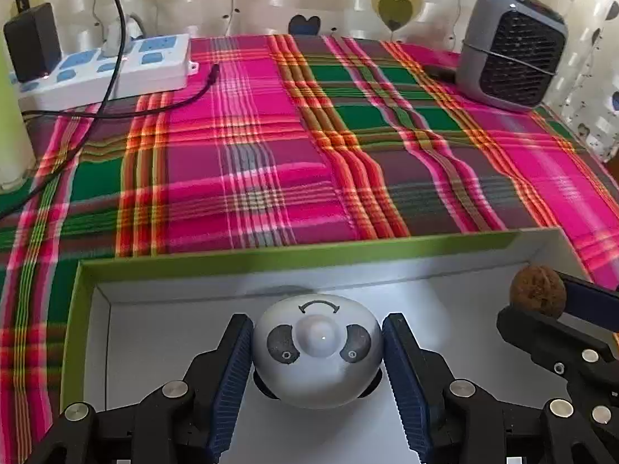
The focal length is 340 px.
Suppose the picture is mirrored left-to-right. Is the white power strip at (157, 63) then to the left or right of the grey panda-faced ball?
Right
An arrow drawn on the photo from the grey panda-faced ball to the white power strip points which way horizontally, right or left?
Left
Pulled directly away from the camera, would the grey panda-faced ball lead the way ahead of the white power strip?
No
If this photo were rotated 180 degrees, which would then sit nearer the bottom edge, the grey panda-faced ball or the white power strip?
The white power strip
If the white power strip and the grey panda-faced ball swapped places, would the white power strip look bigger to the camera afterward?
Yes
